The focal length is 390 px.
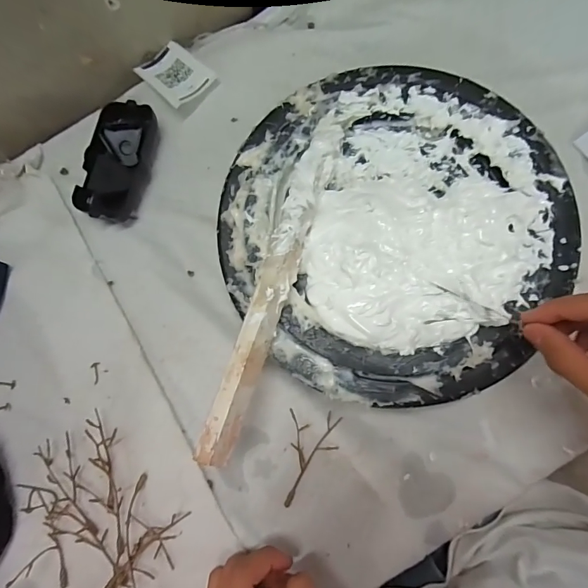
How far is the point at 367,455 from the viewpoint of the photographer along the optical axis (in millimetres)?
309

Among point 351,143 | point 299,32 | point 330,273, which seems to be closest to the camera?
point 330,273

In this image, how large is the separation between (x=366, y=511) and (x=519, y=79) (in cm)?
42.0

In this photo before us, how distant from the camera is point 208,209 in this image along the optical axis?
35.8cm

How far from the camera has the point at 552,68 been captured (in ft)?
1.249

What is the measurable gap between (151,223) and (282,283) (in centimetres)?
15.9

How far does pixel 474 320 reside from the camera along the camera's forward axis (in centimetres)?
28.0

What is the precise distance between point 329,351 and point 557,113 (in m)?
0.322

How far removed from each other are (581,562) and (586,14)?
1.726ft

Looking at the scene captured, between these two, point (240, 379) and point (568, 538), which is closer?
point (240, 379)

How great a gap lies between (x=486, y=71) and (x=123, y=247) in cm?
38.7

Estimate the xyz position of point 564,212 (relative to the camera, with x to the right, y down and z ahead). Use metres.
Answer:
(0.210, -0.063, 0.303)

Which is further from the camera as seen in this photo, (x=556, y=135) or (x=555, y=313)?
(x=556, y=135)

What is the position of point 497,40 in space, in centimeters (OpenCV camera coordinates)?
(20.4, -25.4, 39.1)

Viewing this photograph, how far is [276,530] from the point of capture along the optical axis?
0.312m

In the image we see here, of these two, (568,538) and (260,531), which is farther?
(568,538)

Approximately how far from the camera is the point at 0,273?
13.88 inches

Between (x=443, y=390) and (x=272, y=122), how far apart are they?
0.829 feet

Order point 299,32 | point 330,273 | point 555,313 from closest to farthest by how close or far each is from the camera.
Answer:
point 555,313 < point 330,273 < point 299,32

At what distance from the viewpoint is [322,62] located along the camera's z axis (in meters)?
0.381

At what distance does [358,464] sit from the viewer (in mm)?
308

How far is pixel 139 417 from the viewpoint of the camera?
0.330m

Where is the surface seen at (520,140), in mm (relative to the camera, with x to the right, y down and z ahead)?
(179, -121, 308)
